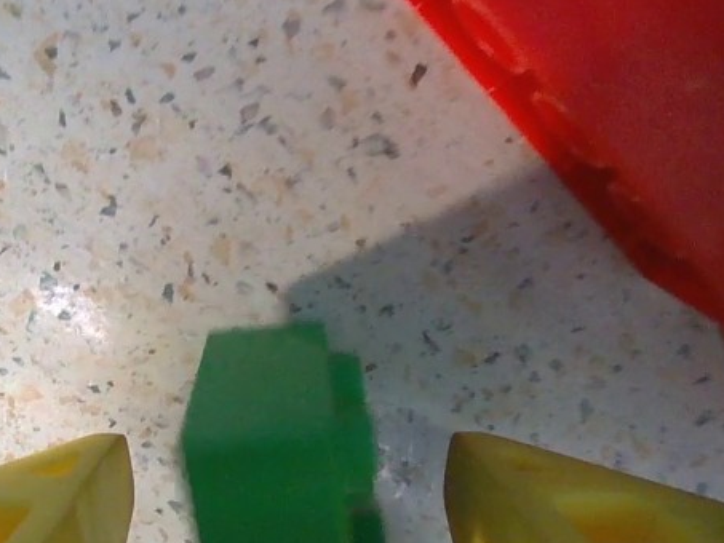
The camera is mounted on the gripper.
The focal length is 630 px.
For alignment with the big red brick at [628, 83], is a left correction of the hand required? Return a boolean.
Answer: False
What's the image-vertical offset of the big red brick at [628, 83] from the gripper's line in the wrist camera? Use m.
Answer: 0.058 m up.
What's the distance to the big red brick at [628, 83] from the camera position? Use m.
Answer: 0.063 m.
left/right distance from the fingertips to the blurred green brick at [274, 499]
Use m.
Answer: 0.002 m left.
